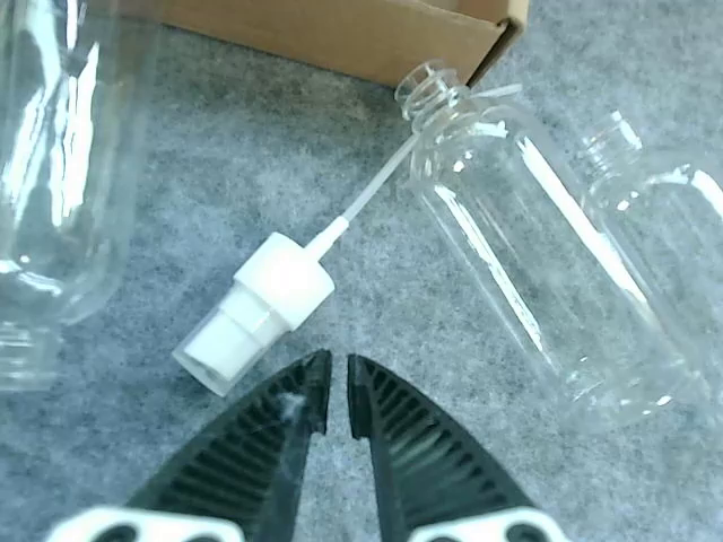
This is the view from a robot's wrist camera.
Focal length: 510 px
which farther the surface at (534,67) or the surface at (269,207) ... The surface at (534,67)
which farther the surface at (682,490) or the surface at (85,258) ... The surface at (682,490)
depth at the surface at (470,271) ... 15.8 cm
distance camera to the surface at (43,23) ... 14.2 cm
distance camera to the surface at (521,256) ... 16.3 cm
